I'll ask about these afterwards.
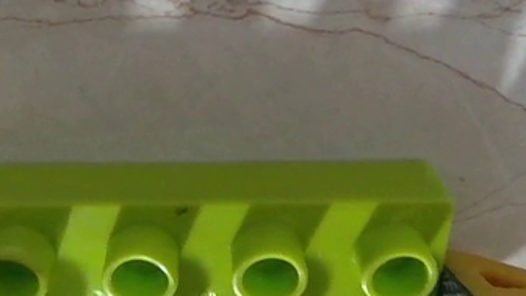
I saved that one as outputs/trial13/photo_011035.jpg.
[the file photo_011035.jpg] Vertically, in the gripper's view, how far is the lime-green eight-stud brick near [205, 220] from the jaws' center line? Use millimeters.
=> 19 up
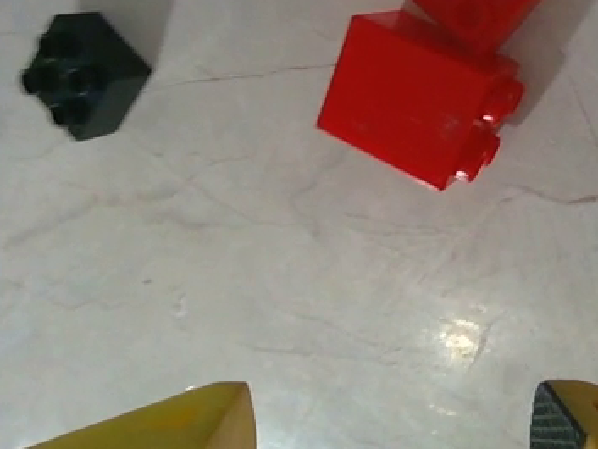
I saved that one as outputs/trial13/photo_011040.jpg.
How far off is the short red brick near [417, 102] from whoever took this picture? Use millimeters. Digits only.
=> 162
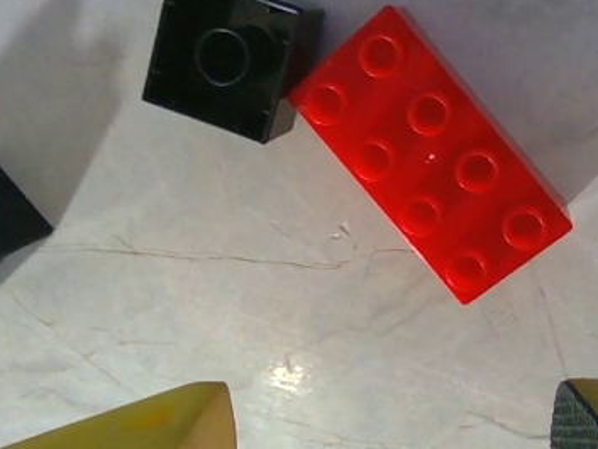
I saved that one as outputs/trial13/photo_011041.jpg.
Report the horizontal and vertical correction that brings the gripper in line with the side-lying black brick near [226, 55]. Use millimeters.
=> 37 left and 29 up
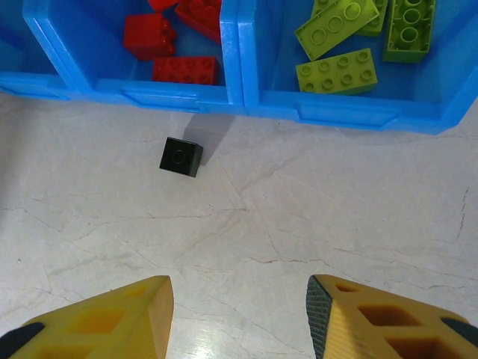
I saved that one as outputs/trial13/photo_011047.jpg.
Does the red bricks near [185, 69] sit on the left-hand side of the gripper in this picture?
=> yes
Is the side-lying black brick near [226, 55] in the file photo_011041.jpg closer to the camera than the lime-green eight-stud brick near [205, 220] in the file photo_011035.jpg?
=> no
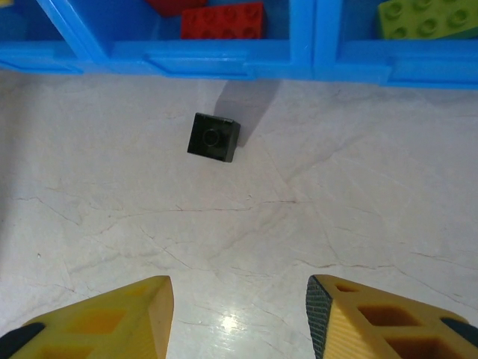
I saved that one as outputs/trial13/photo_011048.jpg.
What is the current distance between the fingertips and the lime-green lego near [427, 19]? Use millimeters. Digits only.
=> 195
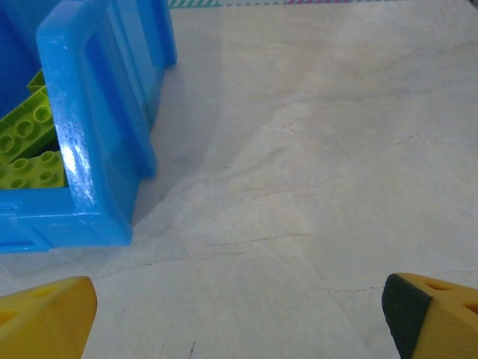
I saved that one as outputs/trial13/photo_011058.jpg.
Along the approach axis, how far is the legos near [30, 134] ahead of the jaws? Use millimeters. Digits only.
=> 124
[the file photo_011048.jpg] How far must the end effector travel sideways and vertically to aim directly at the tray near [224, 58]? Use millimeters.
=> 9 left and 60 up
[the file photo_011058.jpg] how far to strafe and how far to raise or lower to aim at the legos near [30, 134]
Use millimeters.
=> 143 left and 13 up
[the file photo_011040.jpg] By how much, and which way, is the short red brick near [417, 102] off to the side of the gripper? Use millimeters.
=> 6 right
